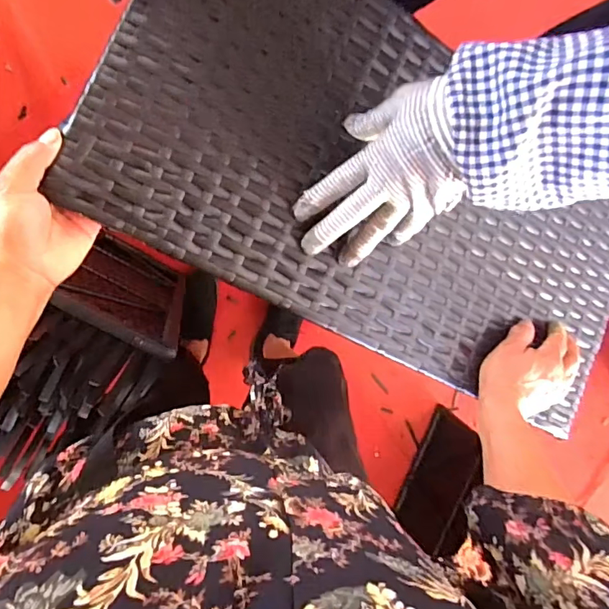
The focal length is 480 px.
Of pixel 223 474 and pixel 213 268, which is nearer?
pixel 223 474

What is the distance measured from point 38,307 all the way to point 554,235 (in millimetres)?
537

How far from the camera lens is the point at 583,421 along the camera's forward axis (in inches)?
61.17

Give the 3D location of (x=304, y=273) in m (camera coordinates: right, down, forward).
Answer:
(-0.001, -0.029, 0.430)

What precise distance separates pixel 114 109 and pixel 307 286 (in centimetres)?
21.4

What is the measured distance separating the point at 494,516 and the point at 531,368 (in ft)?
0.540

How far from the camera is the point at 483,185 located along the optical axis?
0.335 metres

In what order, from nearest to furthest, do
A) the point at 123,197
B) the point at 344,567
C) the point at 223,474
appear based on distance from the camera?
the point at 344,567 < the point at 223,474 < the point at 123,197

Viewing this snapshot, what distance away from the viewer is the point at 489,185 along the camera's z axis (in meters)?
0.334

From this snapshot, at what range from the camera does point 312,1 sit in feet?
1.289

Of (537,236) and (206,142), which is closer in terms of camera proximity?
(206,142)

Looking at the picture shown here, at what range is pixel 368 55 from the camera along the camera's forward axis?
0.426 meters

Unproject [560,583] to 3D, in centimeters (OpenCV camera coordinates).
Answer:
(16.1, 17.5, 34.1)

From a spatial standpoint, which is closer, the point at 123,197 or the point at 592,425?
the point at 123,197

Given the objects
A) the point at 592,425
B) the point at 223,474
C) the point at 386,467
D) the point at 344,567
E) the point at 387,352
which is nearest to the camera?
the point at 344,567

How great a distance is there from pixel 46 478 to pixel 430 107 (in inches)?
16.50

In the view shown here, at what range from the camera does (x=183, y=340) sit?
41.10 inches

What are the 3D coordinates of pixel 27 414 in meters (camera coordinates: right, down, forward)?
(-0.246, 0.097, 0.417)

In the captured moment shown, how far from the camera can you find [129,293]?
2.291ft

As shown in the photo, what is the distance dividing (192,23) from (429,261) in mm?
308

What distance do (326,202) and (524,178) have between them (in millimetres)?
145

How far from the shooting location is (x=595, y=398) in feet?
5.032

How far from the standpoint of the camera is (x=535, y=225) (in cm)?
55.8
